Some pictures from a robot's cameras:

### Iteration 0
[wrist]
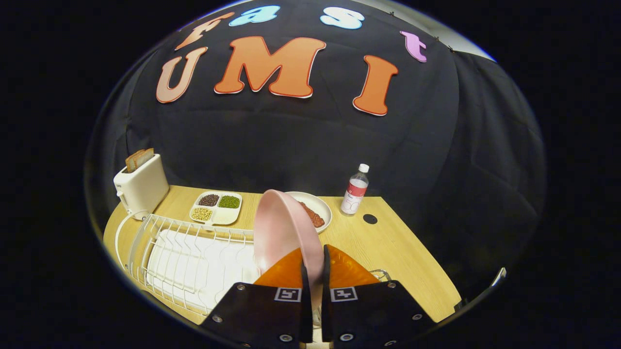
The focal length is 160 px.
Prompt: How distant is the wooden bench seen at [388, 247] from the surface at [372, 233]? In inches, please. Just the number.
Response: 2.8

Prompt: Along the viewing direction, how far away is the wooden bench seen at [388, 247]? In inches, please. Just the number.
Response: 14.6

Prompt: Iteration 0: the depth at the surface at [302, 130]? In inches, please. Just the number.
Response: 20.5


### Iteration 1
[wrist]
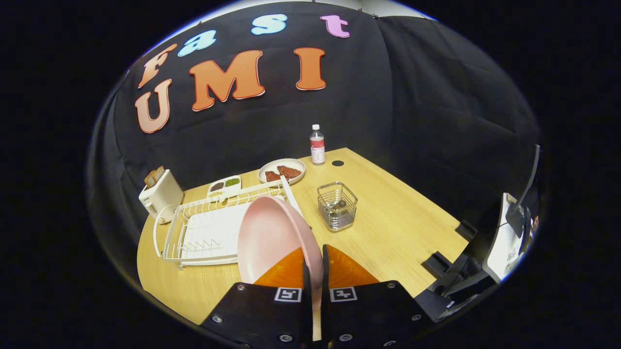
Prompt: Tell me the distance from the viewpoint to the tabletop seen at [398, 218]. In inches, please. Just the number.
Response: 14.5

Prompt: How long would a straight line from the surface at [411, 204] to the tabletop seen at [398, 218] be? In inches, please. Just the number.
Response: 3.3

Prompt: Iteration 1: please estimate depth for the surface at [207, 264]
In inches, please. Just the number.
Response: 10.1


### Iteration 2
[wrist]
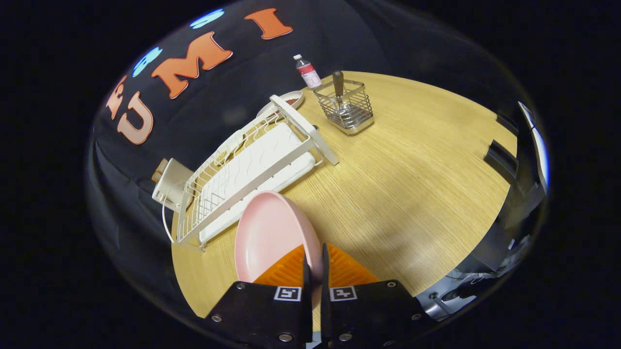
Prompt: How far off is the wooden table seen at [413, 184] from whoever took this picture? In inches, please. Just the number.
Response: 7.4

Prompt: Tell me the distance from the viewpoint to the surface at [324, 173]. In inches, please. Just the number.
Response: 10.8

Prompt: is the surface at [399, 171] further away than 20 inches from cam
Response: No.


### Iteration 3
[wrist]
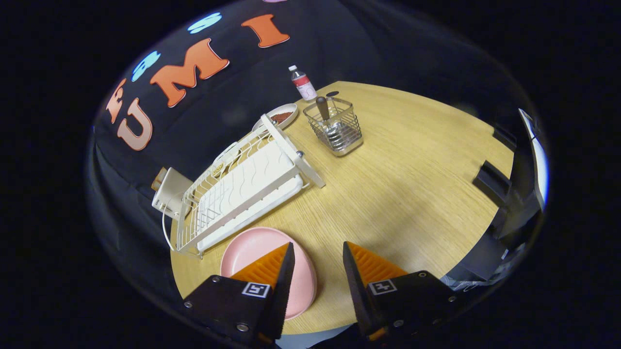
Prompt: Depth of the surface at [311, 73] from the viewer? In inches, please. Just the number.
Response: 23.2

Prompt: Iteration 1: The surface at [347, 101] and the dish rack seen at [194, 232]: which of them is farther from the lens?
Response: surface at [347, 101]

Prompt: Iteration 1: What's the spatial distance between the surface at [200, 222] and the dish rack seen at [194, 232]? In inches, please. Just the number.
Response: 2.1

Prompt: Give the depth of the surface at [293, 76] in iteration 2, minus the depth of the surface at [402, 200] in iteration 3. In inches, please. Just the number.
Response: 14.8

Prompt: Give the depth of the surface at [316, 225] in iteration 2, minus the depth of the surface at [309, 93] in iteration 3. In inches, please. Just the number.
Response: -10.9

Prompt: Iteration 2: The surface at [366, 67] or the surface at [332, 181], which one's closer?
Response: surface at [332, 181]

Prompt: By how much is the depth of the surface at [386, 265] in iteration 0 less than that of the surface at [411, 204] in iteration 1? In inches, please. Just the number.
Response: 3.9

